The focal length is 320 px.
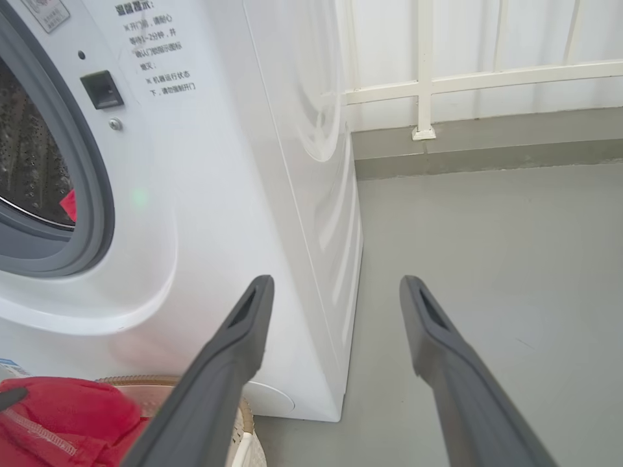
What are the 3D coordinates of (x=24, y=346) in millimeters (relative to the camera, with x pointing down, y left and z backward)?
(158, 403, -448)

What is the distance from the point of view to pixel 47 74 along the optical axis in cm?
20.9

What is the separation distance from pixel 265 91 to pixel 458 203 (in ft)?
2.27

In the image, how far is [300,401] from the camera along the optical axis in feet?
1.33

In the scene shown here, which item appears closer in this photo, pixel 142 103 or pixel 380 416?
pixel 142 103

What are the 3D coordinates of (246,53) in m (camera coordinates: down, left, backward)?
(-0.111, 0.040, -0.195)

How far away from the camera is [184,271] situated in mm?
279

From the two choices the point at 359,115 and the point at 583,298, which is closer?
the point at 583,298

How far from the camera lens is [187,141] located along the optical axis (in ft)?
0.65

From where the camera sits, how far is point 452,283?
1.967 ft

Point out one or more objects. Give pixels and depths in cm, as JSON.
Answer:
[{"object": "white railing", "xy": [424, 71], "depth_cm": 84.7}]

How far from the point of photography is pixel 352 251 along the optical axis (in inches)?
21.52

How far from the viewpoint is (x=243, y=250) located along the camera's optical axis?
251 millimetres

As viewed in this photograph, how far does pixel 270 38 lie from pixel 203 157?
10.3 centimetres

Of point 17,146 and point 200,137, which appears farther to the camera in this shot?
point 17,146

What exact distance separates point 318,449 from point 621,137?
99.7 centimetres

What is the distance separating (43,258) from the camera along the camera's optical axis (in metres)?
0.36

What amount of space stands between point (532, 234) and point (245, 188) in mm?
676
